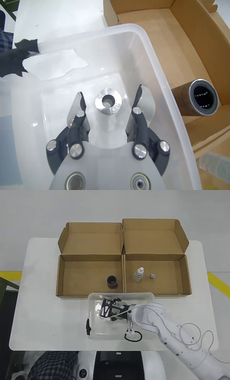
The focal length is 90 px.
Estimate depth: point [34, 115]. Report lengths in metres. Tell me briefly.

Approximately 0.155 m.

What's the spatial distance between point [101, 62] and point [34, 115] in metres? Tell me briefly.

Approximately 0.157 m.

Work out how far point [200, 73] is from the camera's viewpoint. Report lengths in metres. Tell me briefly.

Around 0.187 m.

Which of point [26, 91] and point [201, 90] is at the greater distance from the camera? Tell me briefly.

That's point [26, 91].

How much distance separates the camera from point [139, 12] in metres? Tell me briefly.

Roughly 0.221 m from the viewpoint.

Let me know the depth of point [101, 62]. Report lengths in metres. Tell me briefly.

It's about 0.137 m away.

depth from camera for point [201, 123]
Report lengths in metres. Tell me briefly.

Its depth is about 0.147 m.

